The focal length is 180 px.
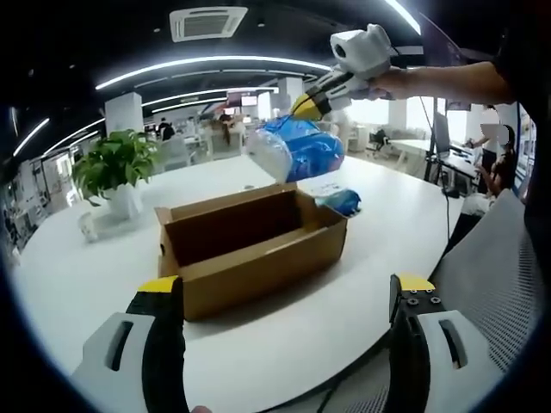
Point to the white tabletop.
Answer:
(77, 275)

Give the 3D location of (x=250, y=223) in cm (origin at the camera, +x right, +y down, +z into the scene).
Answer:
(-6.5, 4.8, 36.4)

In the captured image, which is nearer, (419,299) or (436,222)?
(419,299)

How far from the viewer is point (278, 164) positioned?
0.743 ft

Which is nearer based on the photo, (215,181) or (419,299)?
(419,299)

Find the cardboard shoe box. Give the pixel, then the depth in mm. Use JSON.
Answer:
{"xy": [250, 245], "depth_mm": 363}

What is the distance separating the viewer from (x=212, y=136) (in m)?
2.14

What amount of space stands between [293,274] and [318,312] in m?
0.07

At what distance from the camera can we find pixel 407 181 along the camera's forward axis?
670 millimetres

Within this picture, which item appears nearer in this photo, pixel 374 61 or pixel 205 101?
pixel 374 61

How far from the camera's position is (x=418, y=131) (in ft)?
11.22

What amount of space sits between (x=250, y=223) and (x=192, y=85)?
655.1 centimetres

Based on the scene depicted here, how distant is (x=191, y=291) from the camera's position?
18.1cm

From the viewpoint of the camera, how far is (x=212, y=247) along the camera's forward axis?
13.08 inches

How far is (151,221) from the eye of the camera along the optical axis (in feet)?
1.49

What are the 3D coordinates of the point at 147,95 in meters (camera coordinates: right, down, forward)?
(-4.583, -3.501, 4.127)

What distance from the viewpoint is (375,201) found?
51.4 centimetres

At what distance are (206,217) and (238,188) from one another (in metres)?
0.36

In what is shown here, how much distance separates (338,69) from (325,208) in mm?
253
